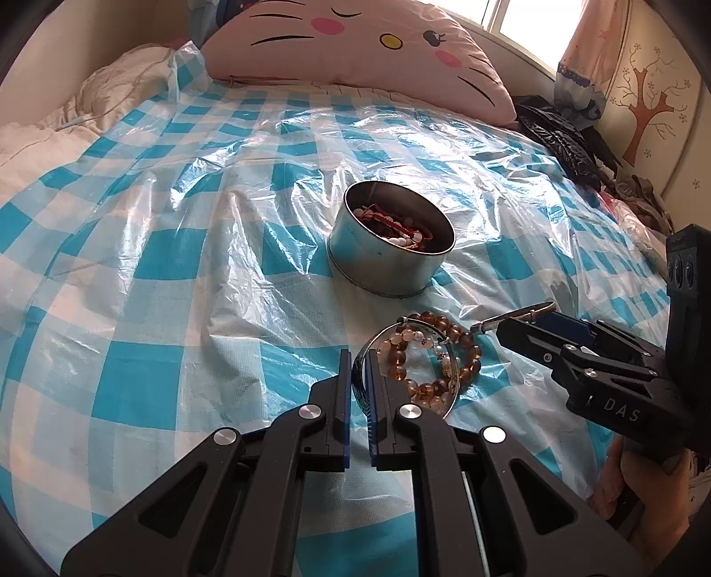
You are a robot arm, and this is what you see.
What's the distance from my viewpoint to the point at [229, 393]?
The point at [229, 393] is at a depth of 12.4 cm.
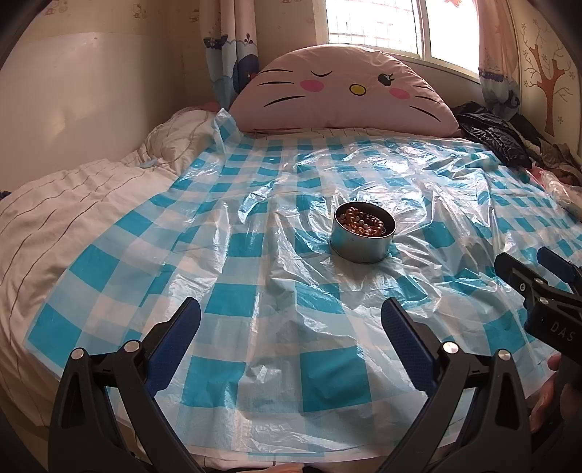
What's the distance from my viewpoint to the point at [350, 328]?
The point at [350, 328] is at a depth of 20.4 cm.
